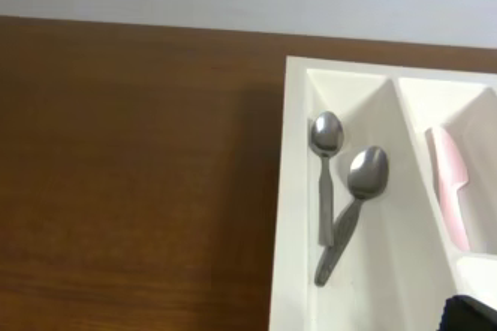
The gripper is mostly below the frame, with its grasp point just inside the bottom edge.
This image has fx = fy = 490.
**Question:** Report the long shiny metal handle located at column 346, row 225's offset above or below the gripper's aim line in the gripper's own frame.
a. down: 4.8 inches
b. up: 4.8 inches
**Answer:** a

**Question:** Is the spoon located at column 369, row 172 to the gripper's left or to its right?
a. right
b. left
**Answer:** a

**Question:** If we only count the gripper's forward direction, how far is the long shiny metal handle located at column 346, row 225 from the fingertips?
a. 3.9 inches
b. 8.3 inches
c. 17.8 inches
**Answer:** b

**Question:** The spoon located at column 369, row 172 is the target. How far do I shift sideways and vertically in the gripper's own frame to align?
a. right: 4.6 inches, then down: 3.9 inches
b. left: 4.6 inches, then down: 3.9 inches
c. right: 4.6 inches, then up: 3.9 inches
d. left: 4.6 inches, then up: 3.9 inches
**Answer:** a

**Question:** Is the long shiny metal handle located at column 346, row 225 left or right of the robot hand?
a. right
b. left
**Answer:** a

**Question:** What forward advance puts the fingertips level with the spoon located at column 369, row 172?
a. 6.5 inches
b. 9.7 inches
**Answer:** b

